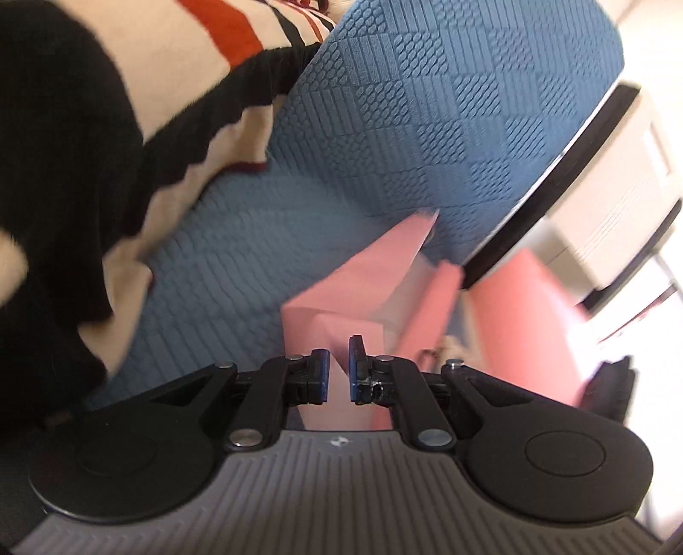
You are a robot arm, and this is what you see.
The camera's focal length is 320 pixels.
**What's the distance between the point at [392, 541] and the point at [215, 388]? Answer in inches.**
Approx. 2.4 inches

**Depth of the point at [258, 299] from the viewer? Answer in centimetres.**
Approx. 26.8 centimetres

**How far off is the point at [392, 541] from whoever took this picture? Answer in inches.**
Approx. 1.4 inches

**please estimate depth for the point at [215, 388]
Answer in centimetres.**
Approx. 7.9 centimetres

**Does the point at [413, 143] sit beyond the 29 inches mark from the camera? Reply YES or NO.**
NO

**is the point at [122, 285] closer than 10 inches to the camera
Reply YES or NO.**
YES

